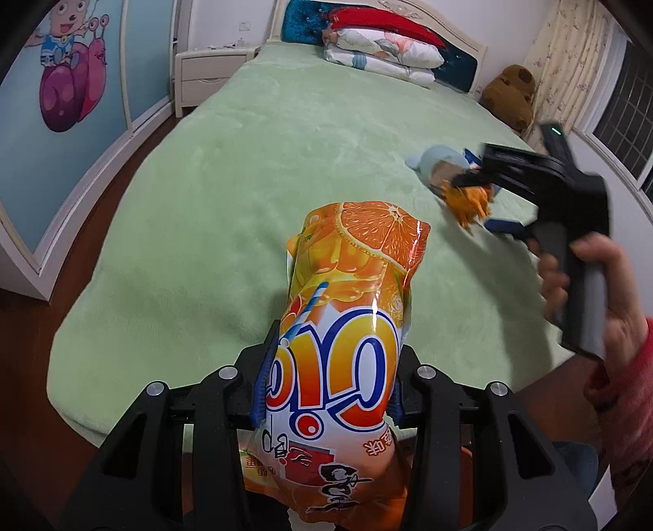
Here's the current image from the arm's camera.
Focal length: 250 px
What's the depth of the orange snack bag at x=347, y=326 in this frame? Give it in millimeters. 74 mm from the camera.
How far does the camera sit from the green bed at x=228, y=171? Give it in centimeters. The depth is 20.9 cm.
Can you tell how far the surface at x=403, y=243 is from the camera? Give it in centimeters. I'd estimate 9.6 cm.
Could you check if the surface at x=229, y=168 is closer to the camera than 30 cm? yes
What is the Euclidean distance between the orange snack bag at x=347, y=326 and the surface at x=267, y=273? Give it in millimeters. Close to 98 mm.
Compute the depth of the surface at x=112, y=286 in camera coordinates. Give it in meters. Its depth is about 0.131 m.
